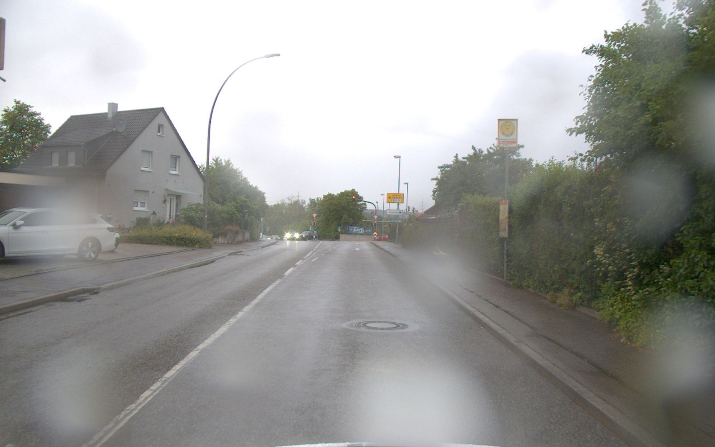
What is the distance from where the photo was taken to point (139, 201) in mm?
40977

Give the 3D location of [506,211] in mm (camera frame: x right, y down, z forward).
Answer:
(3260, -194, 13726)

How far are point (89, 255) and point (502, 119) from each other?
12.5 m

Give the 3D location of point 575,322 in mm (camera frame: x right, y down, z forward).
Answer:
(3065, 1415, 8686)

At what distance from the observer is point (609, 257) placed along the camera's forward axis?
854 centimetres

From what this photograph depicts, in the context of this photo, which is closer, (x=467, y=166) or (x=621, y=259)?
(x=621, y=259)

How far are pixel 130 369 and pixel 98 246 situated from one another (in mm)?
13265

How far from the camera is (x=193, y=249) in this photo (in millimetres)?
28257

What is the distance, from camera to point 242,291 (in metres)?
13.3

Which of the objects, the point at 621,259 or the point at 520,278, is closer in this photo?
the point at 621,259

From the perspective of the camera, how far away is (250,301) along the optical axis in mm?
11624

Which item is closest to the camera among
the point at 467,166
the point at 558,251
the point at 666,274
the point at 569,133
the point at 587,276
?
the point at 666,274

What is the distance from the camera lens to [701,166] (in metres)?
5.89

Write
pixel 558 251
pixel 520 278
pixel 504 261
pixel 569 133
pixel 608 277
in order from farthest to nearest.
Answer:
pixel 504 261 → pixel 520 278 → pixel 558 251 → pixel 608 277 → pixel 569 133

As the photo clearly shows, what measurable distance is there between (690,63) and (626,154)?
151 cm

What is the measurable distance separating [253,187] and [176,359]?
187ft

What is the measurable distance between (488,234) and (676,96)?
1083cm

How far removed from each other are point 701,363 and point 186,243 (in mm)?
26447

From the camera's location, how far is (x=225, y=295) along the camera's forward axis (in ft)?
40.0

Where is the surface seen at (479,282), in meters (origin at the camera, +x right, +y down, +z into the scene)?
(2.77, 1.44, 14.36)

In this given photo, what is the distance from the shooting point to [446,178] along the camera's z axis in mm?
26410

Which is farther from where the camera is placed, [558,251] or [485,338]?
[558,251]

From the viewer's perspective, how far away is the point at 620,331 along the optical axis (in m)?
7.88
